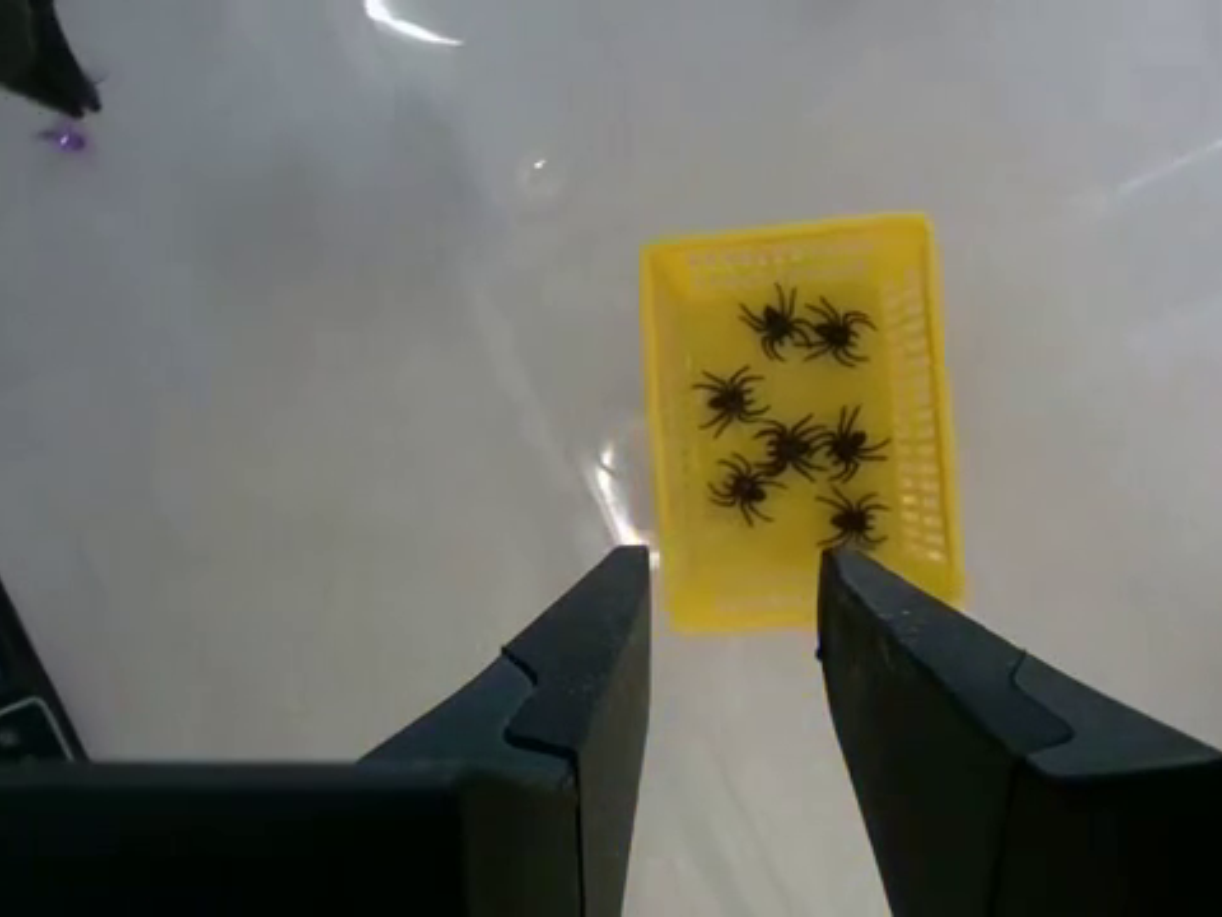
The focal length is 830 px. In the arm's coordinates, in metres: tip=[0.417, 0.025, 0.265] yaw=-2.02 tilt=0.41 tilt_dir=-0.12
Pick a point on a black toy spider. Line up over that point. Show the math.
Black toy spider: pixel (836, 342)
Spot straight below the gripper: (780, 512)
Error right in the picture ≈ 0.024 m
Error up in the picture ≈ 0.075 m
Picture right, in the arm's axes = (cos(yaw), sin(yaw)) = (cos(-2.02), sin(-2.02)) = (-0.434, -0.901)
Picture up, in the arm's axes = (-sin(yaw), cos(yaw)) = (0.901, -0.434)
Move = error right × picture right + error up × picture up = 0.024 × (-0.434, -0.901) + 0.075 × (0.901, -0.434) = (0.057, -0.054) m
Target = tip + move = (0.417, 0.025) + (0.057, -0.054) = (0.474, -0.029) m
Distance to move = √(0.057² + (-0.054)²) = 0.079 m
Lined up to begin with (within 0.02 m)? 0.079 ≥ 0.02, so no
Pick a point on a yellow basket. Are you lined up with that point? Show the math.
Yellow basket: pixel (823, 271)
Spot straight below the gripper: (780, 512)
Error right in the picture ≈ 0.018 m
Error up in the picture ≈ 0.103 m
Picture right, in the arm's axes = (cos(yaw), sin(yaw)) = (cos(-2.02), sin(-2.02)) = (-0.434, -0.901)
Picture up, in the arm's axes = (-sin(yaw), cos(yaw)) = (0.901, -0.434)
Move = error right × picture right + error up × picture up = 0.018 × (-0.434, -0.901) + 0.103 × (0.901, -0.434) = (0.085, -0.061) m
Target = tip + move = (0.417, 0.025) + (0.085, -0.061) = (0.502, -0.036) m
Distance to move = √(0.085² + (-0.061)²) = 0.105 m
Lined up (within 0.02 m)? 0.105 ≥ 0.02, so no
